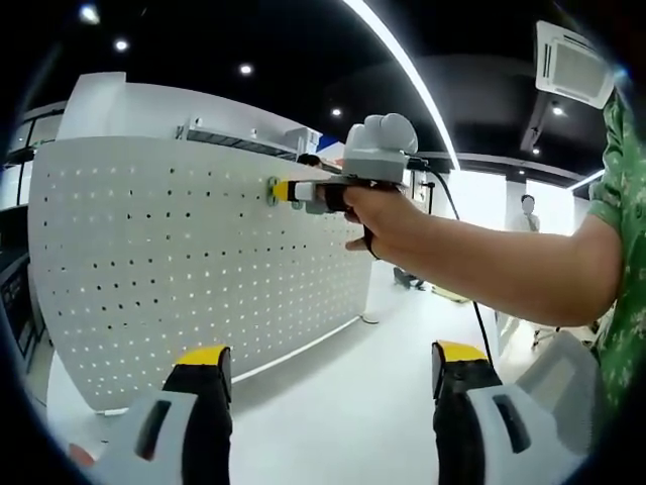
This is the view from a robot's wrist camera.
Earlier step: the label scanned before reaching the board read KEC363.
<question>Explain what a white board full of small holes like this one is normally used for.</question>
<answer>It is normally used for hanging tools or other items on hooks or pegs.</answer>
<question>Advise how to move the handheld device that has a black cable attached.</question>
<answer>Gently, without tugging the cable.</answer>
<question>From where this photo was taken, how far away is the white perforated mounting plate located at (162,263)? Measure in centimeters.</question>
<answer>about 19.7 cm</answer>
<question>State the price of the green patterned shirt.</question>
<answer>Can't tell from the photo.</answer>
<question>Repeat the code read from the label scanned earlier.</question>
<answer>KEC363</answer>
